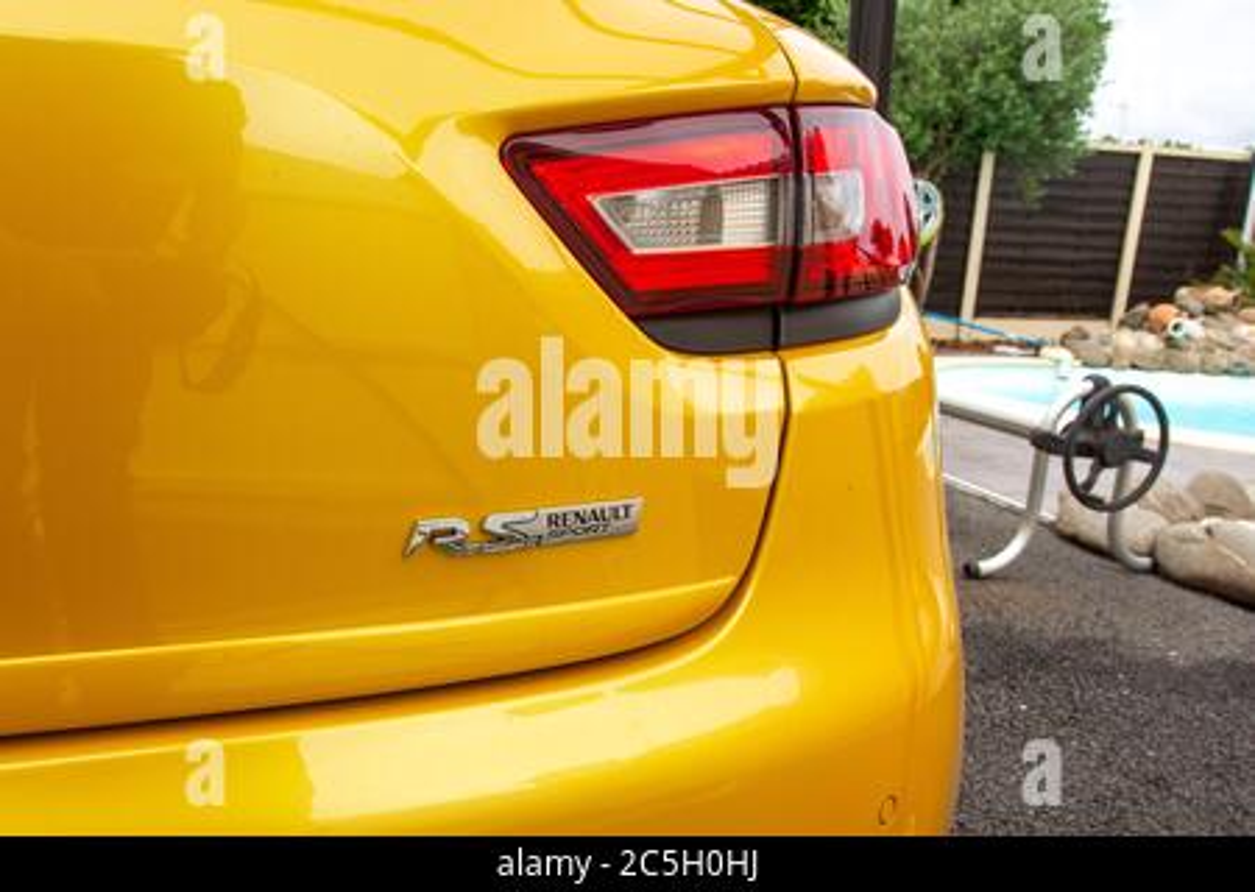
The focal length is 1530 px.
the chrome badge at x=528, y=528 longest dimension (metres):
0.18
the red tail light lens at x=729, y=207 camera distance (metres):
1.22
